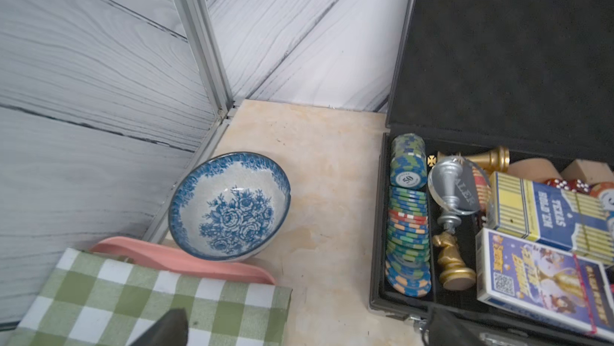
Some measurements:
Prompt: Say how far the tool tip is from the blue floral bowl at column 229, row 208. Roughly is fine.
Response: Distance is 21 centimeters.

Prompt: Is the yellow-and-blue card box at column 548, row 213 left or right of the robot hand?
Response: Right, I think.

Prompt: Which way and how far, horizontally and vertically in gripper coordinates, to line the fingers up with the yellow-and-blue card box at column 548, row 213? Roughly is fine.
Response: The gripper should go 23 centimeters right and 5 centimeters down.

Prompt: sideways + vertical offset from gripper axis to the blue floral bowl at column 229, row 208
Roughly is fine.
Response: The sideways and vertical offset from the gripper's axis to the blue floral bowl at column 229, row 208 is 8 centimeters left and 8 centimeters down.

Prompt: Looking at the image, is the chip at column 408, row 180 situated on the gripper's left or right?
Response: Should be right.

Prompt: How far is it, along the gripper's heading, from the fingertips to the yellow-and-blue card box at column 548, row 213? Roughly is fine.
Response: Approx. 12 centimeters.

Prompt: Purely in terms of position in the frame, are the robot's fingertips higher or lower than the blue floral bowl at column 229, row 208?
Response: The robot's fingertips are lower in the frame.

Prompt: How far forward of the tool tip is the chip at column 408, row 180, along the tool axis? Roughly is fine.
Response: 18 centimeters.

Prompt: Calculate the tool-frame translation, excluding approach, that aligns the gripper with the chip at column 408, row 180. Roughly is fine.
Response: The alignment correction needed for the chip at column 408, row 180 in gripper coordinates is 13 centimeters right and 5 centimeters down.

